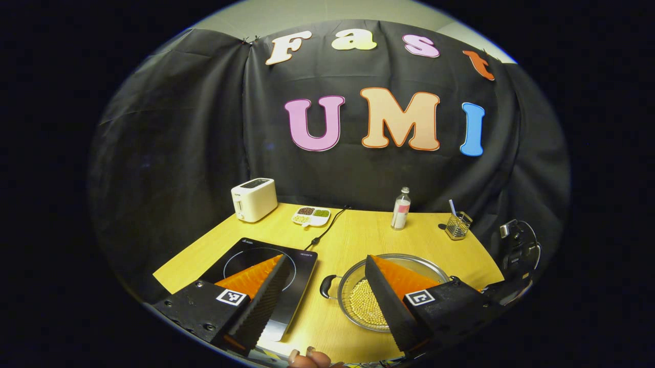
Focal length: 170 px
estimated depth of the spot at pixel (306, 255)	40.7 cm
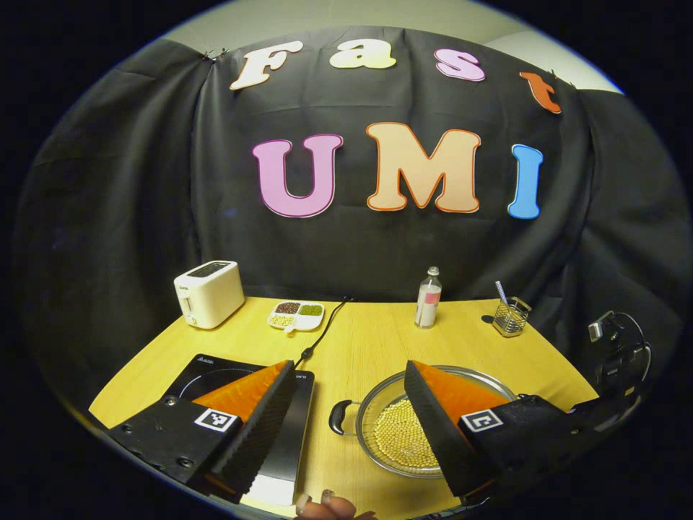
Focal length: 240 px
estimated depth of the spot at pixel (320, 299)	79.2 cm
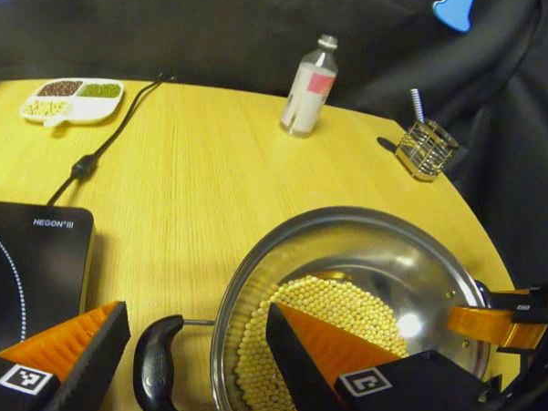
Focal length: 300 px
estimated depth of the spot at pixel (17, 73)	38.3 cm
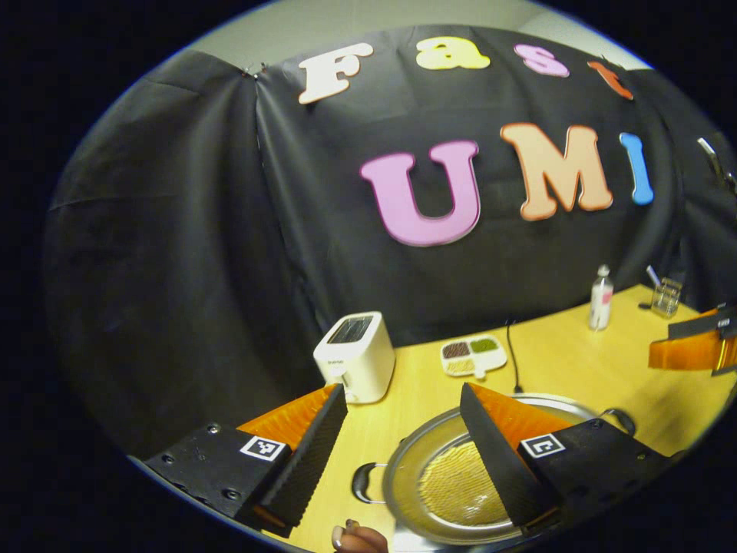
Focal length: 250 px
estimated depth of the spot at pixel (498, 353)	49.8 cm
